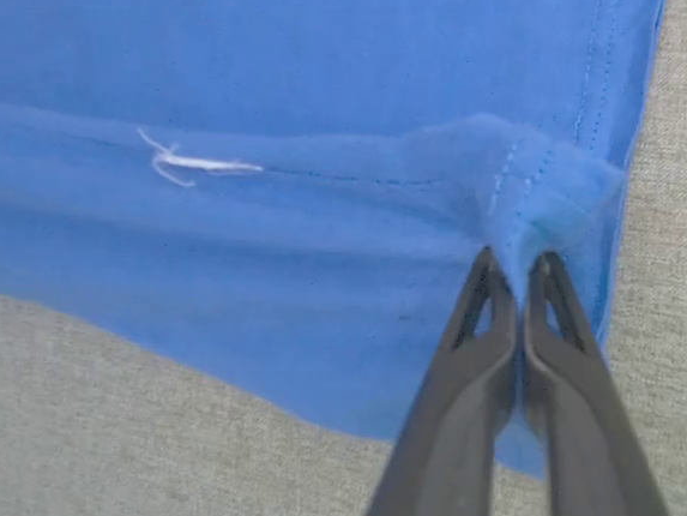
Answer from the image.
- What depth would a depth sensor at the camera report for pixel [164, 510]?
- Estimated at 8.2 inches.
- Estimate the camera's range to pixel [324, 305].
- About 6.8 inches from the camera.
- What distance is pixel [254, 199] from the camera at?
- Maybe 7.1 inches.
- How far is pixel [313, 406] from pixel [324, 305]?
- That's roughly 1.2 inches.
